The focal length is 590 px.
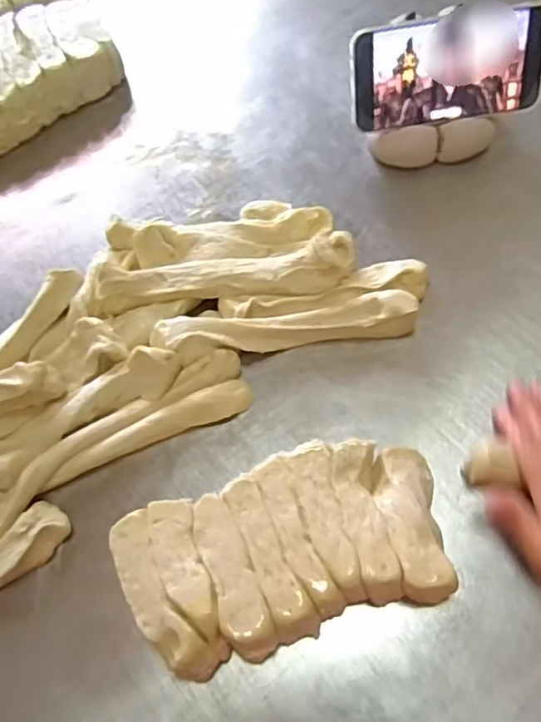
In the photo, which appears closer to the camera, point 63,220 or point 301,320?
point 301,320

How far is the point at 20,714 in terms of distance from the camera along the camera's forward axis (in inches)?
15.22

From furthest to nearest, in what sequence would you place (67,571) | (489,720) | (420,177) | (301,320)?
(420,177) → (301,320) → (67,571) → (489,720)

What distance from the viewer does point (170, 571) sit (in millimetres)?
378

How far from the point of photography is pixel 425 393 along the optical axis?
47.8 cm

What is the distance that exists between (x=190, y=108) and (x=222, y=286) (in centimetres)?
23.7

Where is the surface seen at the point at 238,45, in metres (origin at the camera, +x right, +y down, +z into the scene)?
(-0.036, -0.321, 0.684)

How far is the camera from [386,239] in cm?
54.1

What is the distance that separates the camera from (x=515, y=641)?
38.2cm

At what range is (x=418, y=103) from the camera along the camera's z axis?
1.815 ft

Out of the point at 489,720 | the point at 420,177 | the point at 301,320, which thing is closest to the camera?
the point at 489,720

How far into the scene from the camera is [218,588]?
36.9 cm

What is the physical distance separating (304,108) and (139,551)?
451mm

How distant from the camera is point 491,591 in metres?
0.40

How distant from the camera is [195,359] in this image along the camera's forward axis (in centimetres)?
47.5

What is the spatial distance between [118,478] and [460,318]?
30.5 cm

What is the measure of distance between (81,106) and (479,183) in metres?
0.40

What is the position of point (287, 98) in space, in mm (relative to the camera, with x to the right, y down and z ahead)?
(14, -249, 631)

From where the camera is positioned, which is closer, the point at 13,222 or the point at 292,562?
the point at 292,562

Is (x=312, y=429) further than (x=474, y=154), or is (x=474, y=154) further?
(x=474, y=154)

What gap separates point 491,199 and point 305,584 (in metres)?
0.38

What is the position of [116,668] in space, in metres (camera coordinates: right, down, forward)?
(-0.110, 0.219, 0.389)
